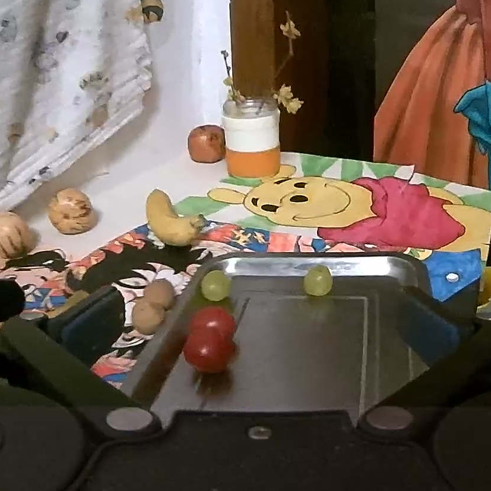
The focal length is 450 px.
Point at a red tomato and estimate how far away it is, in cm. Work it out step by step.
Location: (207, 349)
Opposite edges: (185, 341), (229, 362)
Span in pixels = sqrt((229 - 185)^2 + (362 - 341)^2) = 49 px
Real span: about 3.3 cm
Distance = focal length * real span / span in pixels = 450 * 3.3 / 49 = 30.3 cm
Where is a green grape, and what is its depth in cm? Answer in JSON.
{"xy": [319, 282], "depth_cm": 35.6}
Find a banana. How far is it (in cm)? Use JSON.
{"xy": [177, 231], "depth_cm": 43.9}
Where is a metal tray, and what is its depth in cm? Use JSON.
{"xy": [339, 349], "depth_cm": 29.9}
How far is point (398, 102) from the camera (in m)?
0.810
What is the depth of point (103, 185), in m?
0.609
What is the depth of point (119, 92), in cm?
57.2
